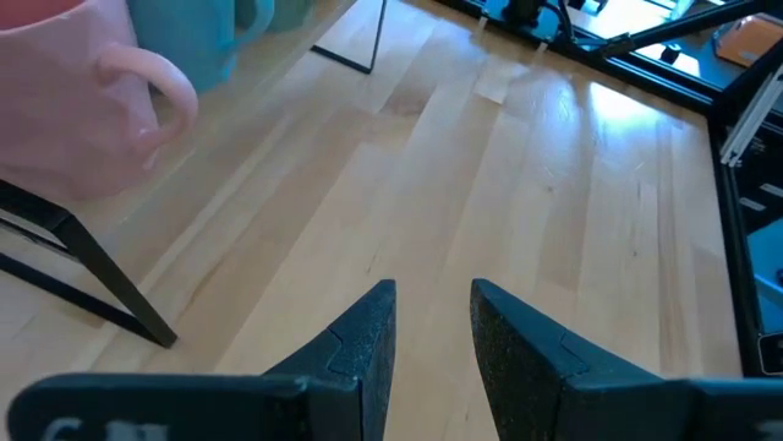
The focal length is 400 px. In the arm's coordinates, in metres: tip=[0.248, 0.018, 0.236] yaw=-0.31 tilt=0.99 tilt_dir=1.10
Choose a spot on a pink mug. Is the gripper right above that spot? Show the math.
Pink mug: at (82, 136)
Where the gripper would land: (336, 432)
Gap right in the picture ≈ -0.139 m
Gap up in the picture ≈ 0.083 m
Picture right, in the arm's axes = (cos(yaw), sin(yaw)) = (cos(-0.31), sin(-0.31)) = (0.952, -0.305)
Picture up, in the arm's axes = (-sin(yaw), cos(yaw)) = (0.305, 0.952)
Move = gap right · picture right + gap up · picture up = -0.139 · (0.952, -0.305) + 0.083 · (0.305, 0.952) = (-0.107, 0.121) m
Goal = tip + move = (0.248, 0.018) + (-0.107, 0.121) = (0.141, 0.139) m
Length of the move = √((-0.107)² + 0.121²) = 0.162 m
Lined up (within 0.02 m)? 0.162 ≥ 0.02, so no
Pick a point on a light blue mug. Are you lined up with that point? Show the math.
Light blue mug: at (184, 26)
Where the gripper would land: (336, 432)
Gap right in the picture ≈ -0.121 m
Gap up in the picture ≈ 0.169 m
Picture right, in the arm's axes = (cos(yaw), sin(yaw)) = (cos(-0.31), sin(-0.31)) = (0.952, -0.305)
Picture up, in the arm's axes = (-sin(yaw), cos(yaw)) = (0.305, 0.952)
Move = gap right · picture right + gap up · picture up = -0.121 · (0.952, -0.305) + 0.169 · (0.305, 0.952) = (-0.064, 0.198) m
Goal = tip + move = (0.248, 0.018) + (-0.064, 0.198) = (0.184, 0.216) m
Length of the move = √((-0.064)² + 0.198²) = 0.208 m
Lined up (within 0.02 m)? 0.208 ≥ 0.02, so no
